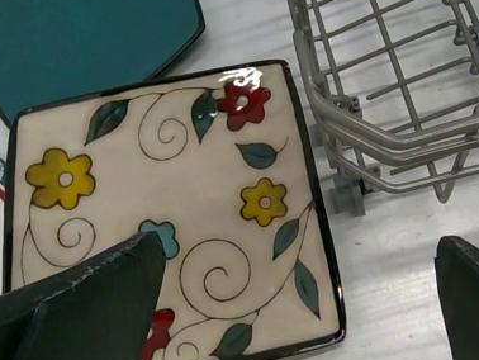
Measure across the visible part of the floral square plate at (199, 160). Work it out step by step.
Actual size ≈ 21.2 cm
Edges: (5, 266), (320, 197)
Size in pixels = √((320 − 5)² + (266 − 197)²) = 322 px
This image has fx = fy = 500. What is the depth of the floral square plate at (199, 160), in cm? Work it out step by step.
Distance from the camera = focal length × actual size / size in pixels = 500 × 21.2 / 322 = 32.9 cm
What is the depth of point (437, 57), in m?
0.366
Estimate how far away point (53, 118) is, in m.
0.363
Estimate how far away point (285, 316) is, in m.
0.309
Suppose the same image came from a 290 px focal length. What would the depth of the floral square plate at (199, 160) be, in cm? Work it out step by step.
Distance from the camera = focal length × actual size / size in pixels = 290 × 21.2 / 322 = 19.1 cm
